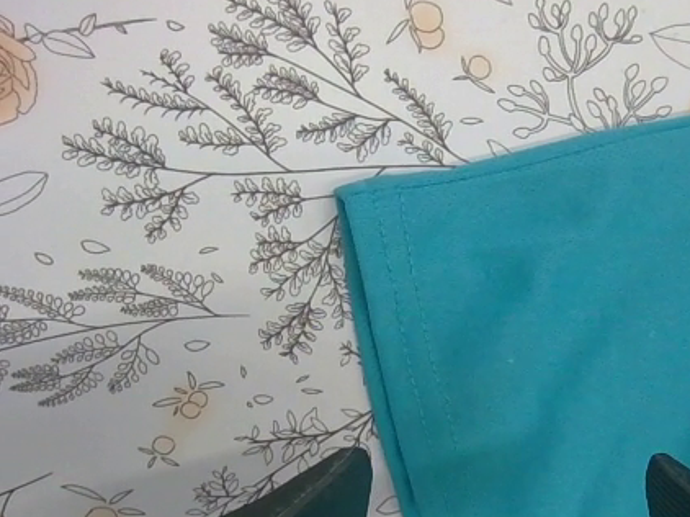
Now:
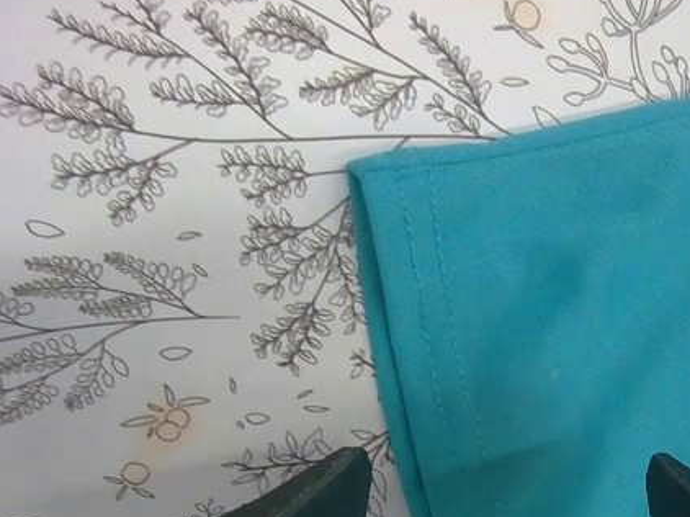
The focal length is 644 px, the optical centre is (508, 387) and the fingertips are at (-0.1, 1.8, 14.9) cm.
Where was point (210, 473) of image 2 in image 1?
[224, 445]
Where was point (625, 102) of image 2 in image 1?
[565, 133]
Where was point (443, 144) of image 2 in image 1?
[413, 172]
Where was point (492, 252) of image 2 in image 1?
[455, 259]
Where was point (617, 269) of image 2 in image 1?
[561, 270]
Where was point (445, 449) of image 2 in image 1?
[420, 426]
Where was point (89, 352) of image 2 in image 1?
[127, 345]
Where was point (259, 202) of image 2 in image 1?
[264, 222]
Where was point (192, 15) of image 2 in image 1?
[211, 77]
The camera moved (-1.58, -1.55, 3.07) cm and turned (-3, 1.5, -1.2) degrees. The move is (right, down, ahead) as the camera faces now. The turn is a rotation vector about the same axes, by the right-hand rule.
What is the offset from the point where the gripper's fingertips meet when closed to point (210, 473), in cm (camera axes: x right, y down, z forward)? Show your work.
Same point in image 1: (224, 445)
Lens distortion: small
Without the rotation = (224, 445) rotated by (3, -1.5, 1.2) degrees = (204, 405)
Disparity in y = 405 - 473 = -68 px
Pixels from centre = 405 - 387 = 18 px
Depth = (focal length * move down - pixels from centre * move ahead) / disparity = (644 * (-1.55) - 18 * 3.07) / (-68) = (-998.2 - 55.26) / (-68) = -1053.46 / (-68) = 15.5 cm
Right of the camera = (x - centre x) * depth / focal length = (210 - 508) * 15.5 / 644 = -7.2 cm
Down from the camera = (y - centre y) * depth / focal length = (473 - 387) * 15.5 / 644 = 2.1 cm
Offset = (right, down, depth) - fingertips = (-7.2, 2.1, 15.5) - (-0.1, 1.8, 14.9) = (-7.1, 0.3, 0.6) cm
Is that point where the fingertips would close? no
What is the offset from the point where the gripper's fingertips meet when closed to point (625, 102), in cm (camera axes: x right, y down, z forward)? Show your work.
Same point in image 1: (565, 133)
Lens distortion: small
Without the rotation = (565, 133) rotated by (3, -1.5, 1.2) degrees = (555, 95)
Disparity in x = 555 - 625 = -70 px
Pixels from centre = 555 - 508 = 47 px
Depth = (focal length * move right - pixels from centre * move ahead) / disparity = (644 * (-1.58) - 47 * 3.07) / (-70) = (-1017.52 - 144.29) / (-70) = -1161.81 / (-70) = 16.6 cm
Right of the camera = (x - centre x) * depth / focal length = (625 - 508) * 16.6 / 644 = 3.0 cm
Down from the camera = (y - centre y) * depth / focal length = (102 - 387) * 16.6 / 644 = -7.3 cm
Offset = (right, down, depth) - fingertips = (3.0, -7.3, 16.6) - (-0.1, 1.8, 14.9) = (3.1, -9.1, 1.7) cm
Is that point where the fingertips would close? no
